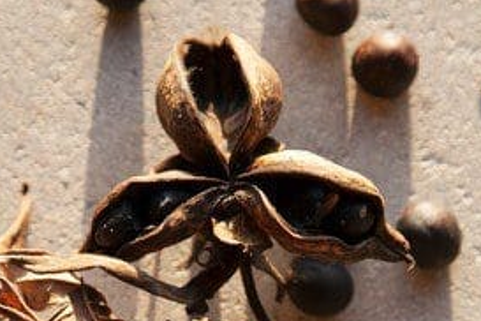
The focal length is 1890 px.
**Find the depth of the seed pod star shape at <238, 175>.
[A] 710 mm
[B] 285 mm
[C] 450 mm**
[B] 285 mm

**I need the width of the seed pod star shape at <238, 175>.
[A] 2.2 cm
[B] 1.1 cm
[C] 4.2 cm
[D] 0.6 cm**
[C] 4.2 cm

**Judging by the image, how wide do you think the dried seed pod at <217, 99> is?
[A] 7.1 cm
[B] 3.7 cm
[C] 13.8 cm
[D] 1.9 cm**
[D] 1.9 cm

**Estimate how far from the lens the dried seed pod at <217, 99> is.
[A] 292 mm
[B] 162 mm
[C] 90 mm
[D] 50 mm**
[A] 292 mm

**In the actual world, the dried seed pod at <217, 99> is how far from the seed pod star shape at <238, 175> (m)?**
0.015 m

